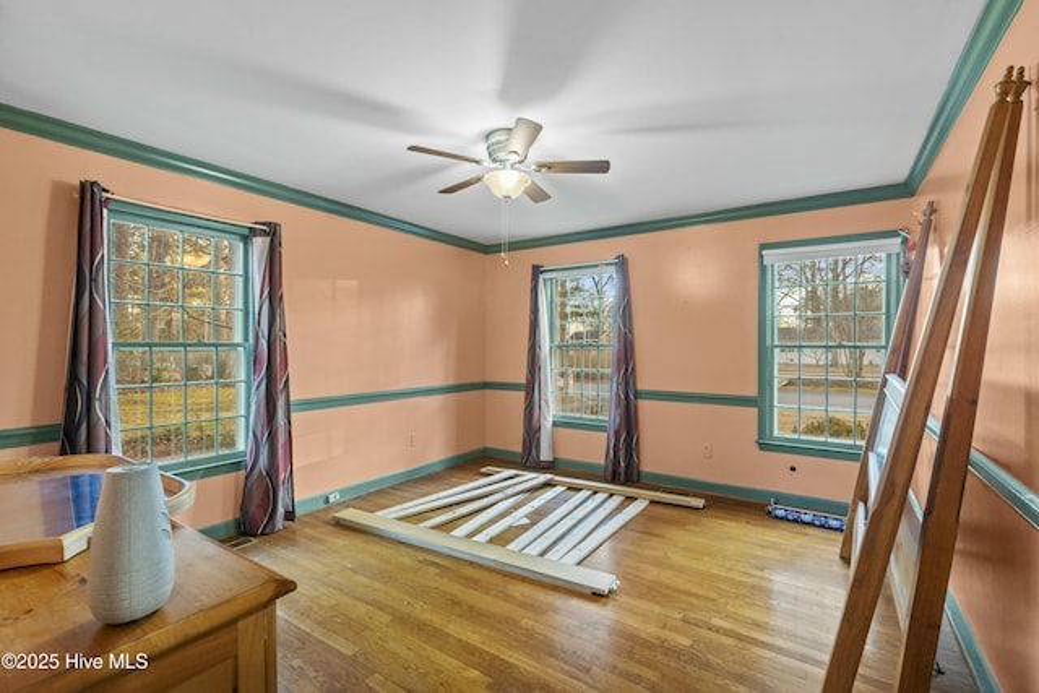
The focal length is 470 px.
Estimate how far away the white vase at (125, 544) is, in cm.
85.6
